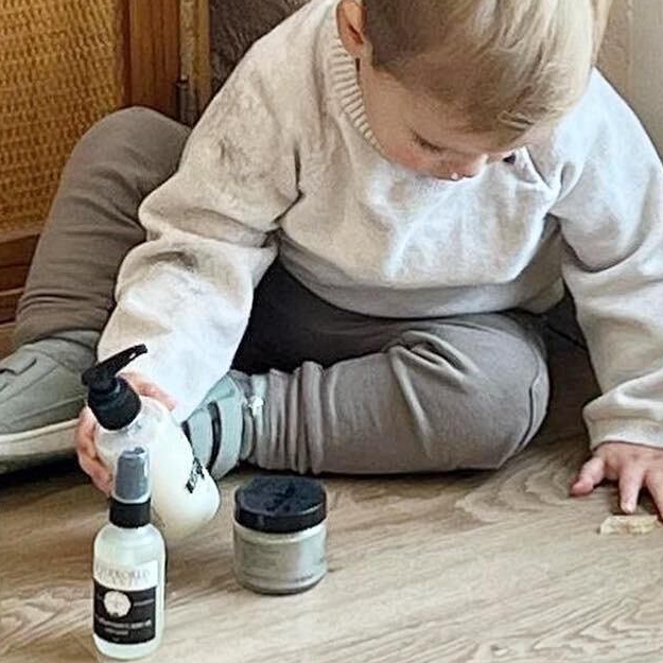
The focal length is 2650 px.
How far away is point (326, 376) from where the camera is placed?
2075 millimetres

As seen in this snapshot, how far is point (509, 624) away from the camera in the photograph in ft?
6.17

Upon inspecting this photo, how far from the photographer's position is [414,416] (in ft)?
6.70

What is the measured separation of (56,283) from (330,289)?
0.23 meters

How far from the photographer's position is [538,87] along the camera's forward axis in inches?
71.0

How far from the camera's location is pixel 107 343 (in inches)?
79.4

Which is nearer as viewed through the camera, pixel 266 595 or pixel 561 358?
pixel 266 595

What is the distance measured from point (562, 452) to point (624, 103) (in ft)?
0.93

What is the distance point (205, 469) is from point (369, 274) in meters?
0.20

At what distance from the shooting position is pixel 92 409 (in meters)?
1.88

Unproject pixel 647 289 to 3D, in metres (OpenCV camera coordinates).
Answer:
(0.25, -0.03, 2.10)

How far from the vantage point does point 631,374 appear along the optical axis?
6.89ft

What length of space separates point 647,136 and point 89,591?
607mm

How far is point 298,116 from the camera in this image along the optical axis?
201cm

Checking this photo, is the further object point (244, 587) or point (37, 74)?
point (37, 74)

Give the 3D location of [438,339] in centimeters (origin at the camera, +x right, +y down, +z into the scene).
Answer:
(8, 1, 207)

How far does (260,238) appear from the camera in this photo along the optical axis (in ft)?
6.77

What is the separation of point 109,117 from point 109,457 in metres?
0.44

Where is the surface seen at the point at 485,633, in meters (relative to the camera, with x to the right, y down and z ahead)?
(0.11, 0.21, 1.87)

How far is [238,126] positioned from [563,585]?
0.43 meters

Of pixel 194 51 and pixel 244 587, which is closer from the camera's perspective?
pixel 244 587
